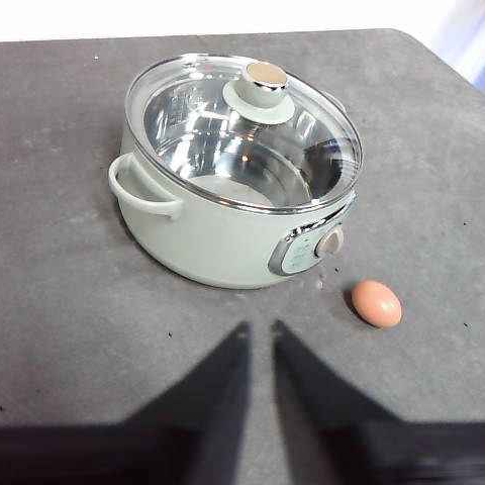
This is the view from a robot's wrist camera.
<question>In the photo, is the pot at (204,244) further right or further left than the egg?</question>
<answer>Left</answer>
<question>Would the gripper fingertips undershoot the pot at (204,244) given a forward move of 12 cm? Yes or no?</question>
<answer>Yes</answer>
